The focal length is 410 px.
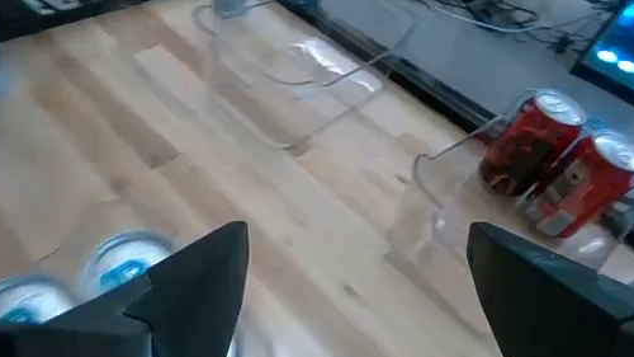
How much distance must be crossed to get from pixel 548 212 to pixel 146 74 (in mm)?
511

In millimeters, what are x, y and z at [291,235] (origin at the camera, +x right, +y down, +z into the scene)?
(-26, 57, 419)

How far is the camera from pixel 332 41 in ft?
2.142

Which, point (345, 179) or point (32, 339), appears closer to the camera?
point (32, 339)

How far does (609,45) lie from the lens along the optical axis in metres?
2.264

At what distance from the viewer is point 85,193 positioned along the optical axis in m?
0.407

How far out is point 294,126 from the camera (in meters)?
0.517

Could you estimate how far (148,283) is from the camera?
71 mm

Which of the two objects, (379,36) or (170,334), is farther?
(379,36)

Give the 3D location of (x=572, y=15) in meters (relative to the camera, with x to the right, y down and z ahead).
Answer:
(1.718, -1.092, 2.707)

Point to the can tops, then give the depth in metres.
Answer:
(124, 262), 0.229 metres

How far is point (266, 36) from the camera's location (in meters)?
0.632

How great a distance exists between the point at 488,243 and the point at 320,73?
52.9cm

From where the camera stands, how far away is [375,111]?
0.563m

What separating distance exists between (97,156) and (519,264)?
44.9 cm

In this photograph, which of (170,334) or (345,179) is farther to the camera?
(345,179)

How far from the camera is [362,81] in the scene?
598mm

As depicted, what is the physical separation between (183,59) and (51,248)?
303 millimetres
